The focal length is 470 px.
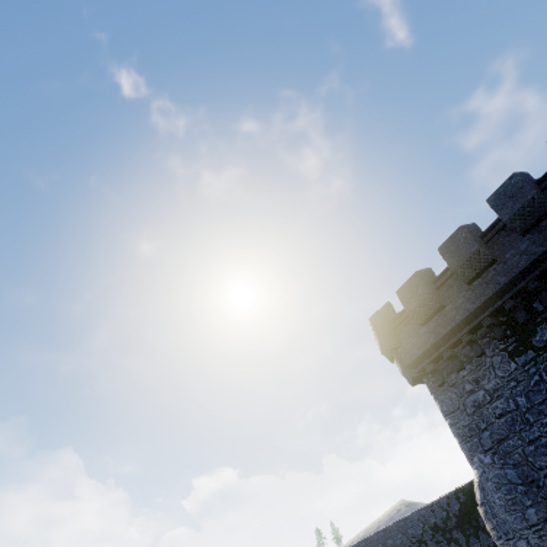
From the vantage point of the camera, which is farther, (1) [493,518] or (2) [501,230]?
(2) [501,230]

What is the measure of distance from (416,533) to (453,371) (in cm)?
865

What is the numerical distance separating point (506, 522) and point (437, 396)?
4.78 metres

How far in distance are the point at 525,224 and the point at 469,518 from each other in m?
12.3

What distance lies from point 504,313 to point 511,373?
82.0 inches

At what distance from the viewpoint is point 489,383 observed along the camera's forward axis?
17.7 metres

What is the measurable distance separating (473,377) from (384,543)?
35.6 feet

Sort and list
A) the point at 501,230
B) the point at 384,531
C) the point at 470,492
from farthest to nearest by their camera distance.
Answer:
the point at 384,531, the point at 470,492, the point at 501,230

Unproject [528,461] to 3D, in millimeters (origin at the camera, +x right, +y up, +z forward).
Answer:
(8068, -6107, 16247)

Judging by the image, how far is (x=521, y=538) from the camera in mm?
15459

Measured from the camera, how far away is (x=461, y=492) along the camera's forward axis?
20.8m

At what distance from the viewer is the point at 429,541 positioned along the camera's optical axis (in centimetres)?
2160

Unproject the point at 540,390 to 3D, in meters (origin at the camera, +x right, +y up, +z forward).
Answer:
(8.46, -3.81, 16.32)

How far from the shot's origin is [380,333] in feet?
69.3

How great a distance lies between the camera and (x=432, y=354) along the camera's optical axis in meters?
19.5

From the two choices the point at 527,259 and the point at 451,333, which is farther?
the point at 451,333

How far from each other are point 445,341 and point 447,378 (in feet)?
4.93

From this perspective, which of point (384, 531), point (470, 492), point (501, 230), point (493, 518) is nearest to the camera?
point (493, 518)

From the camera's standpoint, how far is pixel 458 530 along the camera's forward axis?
20600 millimetres

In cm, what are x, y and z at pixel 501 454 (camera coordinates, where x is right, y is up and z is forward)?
(757, -619, 1700)

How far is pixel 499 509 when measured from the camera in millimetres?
16140

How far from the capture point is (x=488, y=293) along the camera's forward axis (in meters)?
17.8
